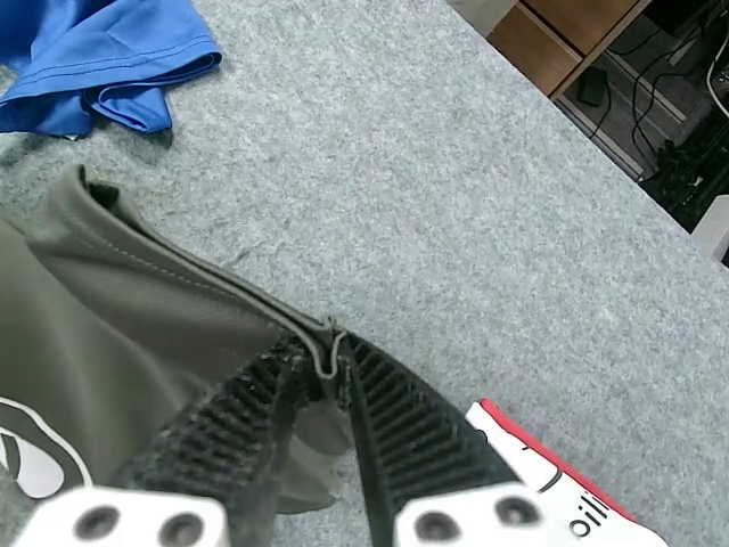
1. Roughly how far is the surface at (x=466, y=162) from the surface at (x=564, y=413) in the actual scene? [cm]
19.3 centimetres
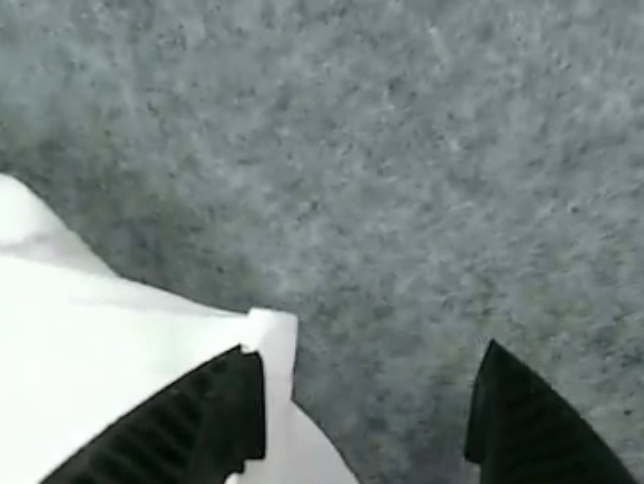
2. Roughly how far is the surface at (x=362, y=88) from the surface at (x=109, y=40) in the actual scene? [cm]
4.4 centimetres
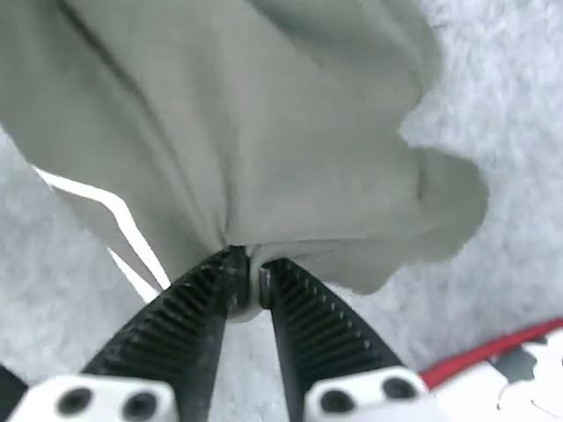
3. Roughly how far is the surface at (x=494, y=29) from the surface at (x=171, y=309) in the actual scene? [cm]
17.8 centimetres
